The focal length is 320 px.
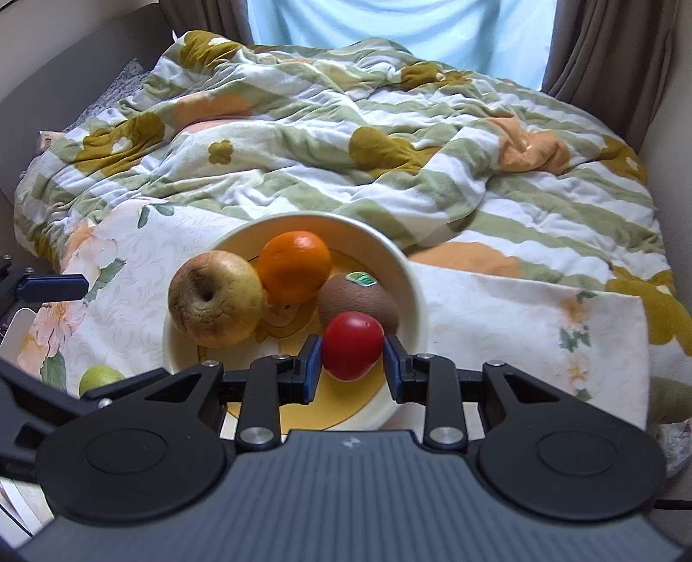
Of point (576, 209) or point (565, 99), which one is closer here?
point (576, 209)

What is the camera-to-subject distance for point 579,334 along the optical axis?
224mm

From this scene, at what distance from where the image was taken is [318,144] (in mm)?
621

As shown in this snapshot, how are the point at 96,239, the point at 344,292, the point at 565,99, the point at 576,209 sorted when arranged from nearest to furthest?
the point at 344,292, the point at 96,239, the point at 576,209, the point at 565,99

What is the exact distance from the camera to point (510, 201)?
1.877 feet

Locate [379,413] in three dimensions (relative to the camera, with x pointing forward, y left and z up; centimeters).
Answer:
(17.9, -1.8, -8.9)

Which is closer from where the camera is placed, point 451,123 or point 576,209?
point 576,209

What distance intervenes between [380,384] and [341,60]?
101.8cm

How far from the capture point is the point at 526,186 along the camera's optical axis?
23.11 inches

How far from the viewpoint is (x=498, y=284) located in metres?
0.27

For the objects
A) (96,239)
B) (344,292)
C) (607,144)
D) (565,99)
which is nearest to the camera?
(344,292)

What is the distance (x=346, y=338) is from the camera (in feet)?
0.44

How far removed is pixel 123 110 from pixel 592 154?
1379 mm

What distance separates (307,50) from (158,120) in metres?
0.62

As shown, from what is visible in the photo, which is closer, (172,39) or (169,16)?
(169,16)

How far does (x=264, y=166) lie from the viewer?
637mm

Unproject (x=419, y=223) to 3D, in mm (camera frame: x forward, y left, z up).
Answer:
(466, -102, 62)

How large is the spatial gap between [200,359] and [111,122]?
0.96 metres

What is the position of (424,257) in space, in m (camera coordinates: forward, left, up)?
(0.464, -0.108, 0.013)

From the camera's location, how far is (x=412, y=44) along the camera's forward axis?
106.3 cm

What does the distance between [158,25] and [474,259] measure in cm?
164.4

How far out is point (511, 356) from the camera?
0.22 meters

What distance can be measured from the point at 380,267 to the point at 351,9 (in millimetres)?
1297
